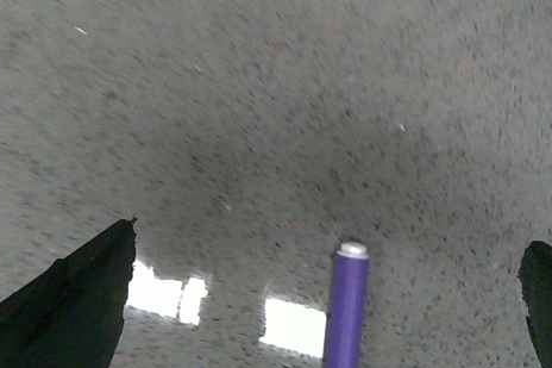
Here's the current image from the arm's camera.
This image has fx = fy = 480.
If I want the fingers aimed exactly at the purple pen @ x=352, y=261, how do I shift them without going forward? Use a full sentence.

Centering the claw on the purple pen means moving it 1 inch to the right and 3 inches down.

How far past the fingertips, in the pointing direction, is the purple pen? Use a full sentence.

The axial distance from the jaws to the purple pen is 3 inches.

